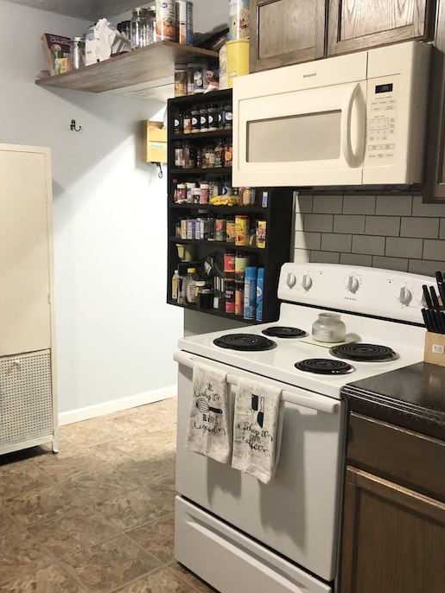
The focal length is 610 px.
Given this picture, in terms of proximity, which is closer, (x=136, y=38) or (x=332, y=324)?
(x=332, y=324)

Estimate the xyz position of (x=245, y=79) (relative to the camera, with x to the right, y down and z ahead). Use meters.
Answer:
(0.09, -0.81, 2.29)

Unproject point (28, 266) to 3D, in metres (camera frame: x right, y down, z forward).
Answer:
(-1.02, -0.16, 3.19)

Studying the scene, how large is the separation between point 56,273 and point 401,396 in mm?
2631

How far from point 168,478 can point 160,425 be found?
0.79 metres

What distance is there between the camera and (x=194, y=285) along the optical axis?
291cm

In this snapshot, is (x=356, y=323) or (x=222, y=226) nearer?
(x=356, y=323)

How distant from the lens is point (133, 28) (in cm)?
292

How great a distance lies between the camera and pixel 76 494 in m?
2.93

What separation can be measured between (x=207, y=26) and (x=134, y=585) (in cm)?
253

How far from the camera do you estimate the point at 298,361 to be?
6.40 feet

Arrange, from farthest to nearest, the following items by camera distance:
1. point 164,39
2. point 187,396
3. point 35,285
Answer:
1. point 35,285
2. point 164,39
3. point 187,396

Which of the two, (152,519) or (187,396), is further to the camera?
(152,519)

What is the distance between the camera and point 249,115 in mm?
2299

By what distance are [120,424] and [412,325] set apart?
7.64ft

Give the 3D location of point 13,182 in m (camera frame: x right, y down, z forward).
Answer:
(-1.06, -0.58, 3.08)

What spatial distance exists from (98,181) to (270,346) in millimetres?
2168

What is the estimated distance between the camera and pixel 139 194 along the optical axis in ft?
13.4

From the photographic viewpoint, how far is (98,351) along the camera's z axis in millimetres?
3999

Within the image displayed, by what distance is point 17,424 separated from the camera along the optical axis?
3.24 meters

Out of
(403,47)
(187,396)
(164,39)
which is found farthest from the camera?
(164,39)

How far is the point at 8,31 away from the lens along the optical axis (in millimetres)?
3358

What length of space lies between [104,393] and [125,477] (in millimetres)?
1025
